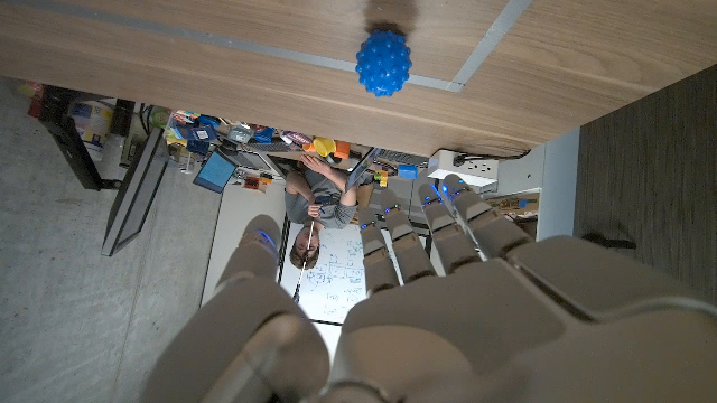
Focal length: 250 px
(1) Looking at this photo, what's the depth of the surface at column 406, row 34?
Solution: 0.26m.
